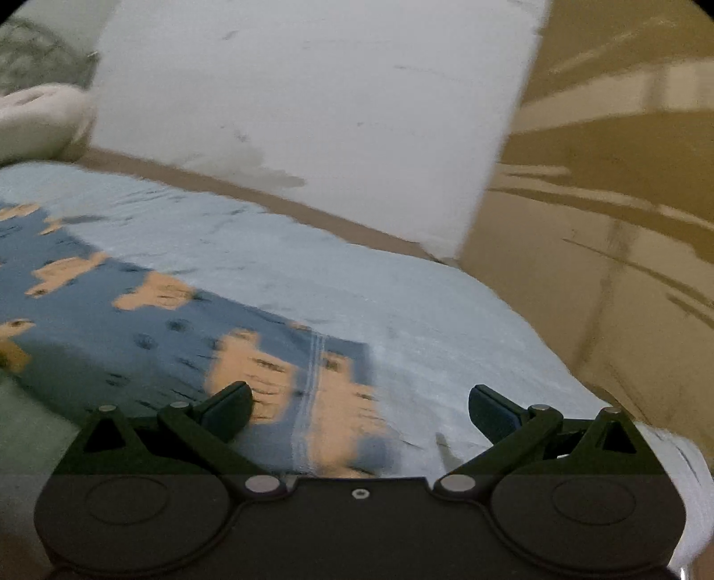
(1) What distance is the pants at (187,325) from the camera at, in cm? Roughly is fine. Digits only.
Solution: 19
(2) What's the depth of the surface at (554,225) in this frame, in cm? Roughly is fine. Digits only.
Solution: 75
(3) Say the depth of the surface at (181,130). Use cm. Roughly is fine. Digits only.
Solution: 126
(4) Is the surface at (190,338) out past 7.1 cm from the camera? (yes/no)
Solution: Yes
